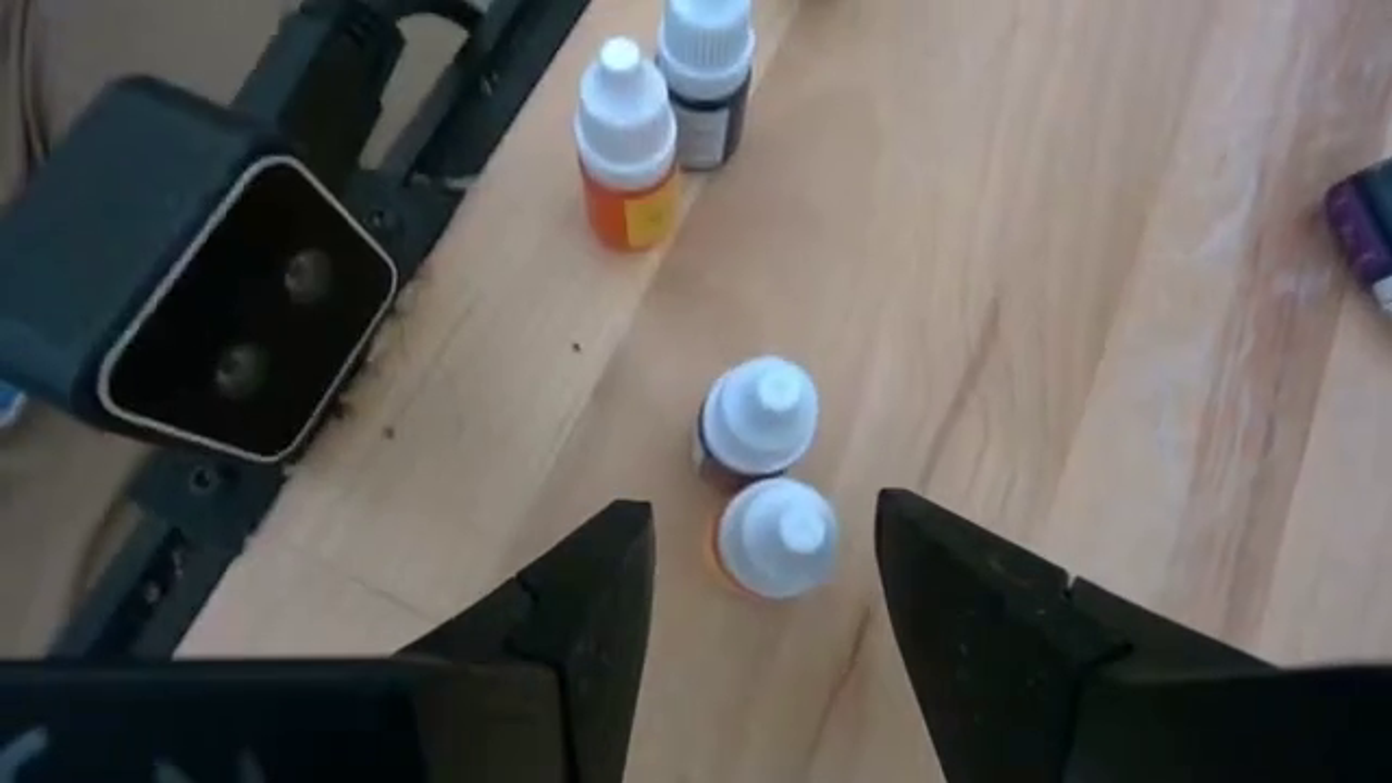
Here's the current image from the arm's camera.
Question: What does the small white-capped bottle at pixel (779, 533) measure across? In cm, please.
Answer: 1.7 cm

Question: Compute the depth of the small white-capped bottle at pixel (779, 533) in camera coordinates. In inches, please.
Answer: 3.7 in

